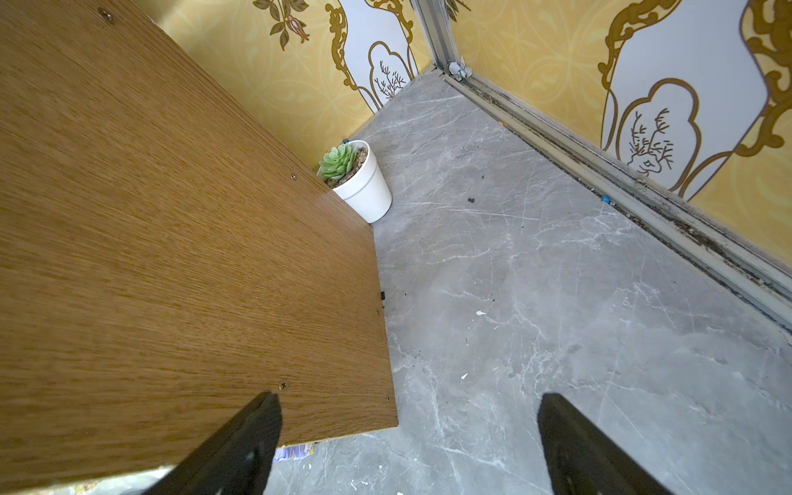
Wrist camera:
the potted succulent located at (350, 172) aperture needed (cm) ... 7.0
lens-to-potted succulent located at (350, 172) distance (cm) ... 39.6
max dimension of the potted succulent located at (350, 172) (cm) ... 11.6
